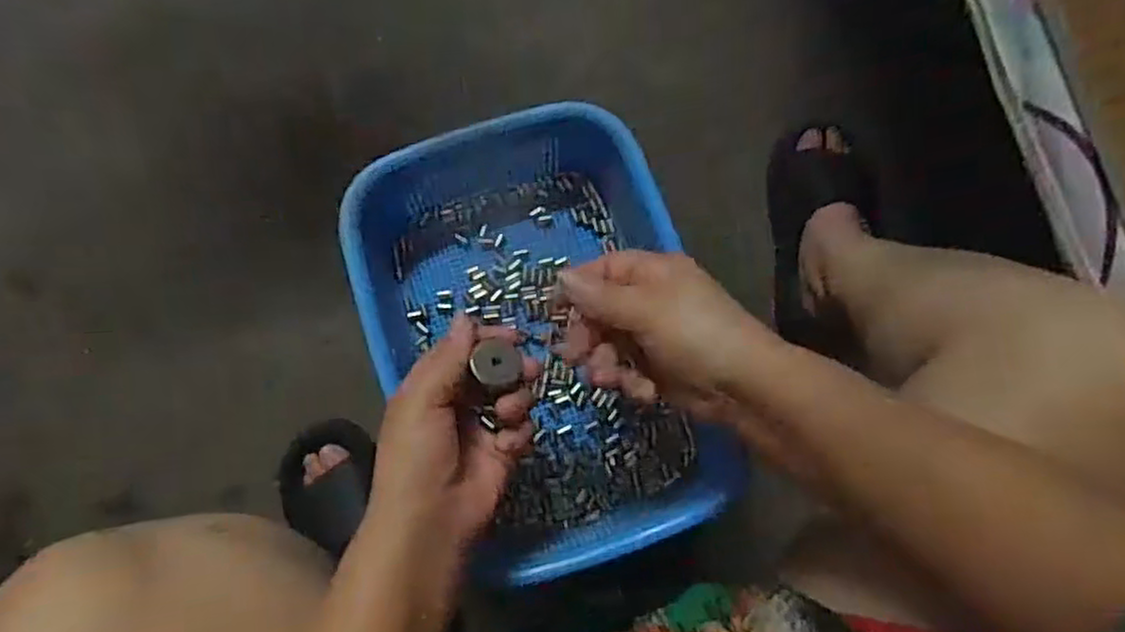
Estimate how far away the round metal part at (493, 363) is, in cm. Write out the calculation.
Opposite edges: (496, 337), (496, 397)
Actual span ≈ 3.4 cm
Span in pixels = 397 - 337 = 60 px
Focal length ≈ 720 px
Depth = focal length × actual span / span in pixels = 720 × 3.4 / 60 = 40.8 cm
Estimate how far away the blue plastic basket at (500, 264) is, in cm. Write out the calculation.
Opposite edges: (466, 126), (612, 564)
Actual span ≈ 31.8 cm
Span in pixels = √((612 - 466)² + (564 - 126)²) = 462 px
Depth = focal length × actual span / span in pixels = 720 × 31.8 / 462 = 49.6 cm
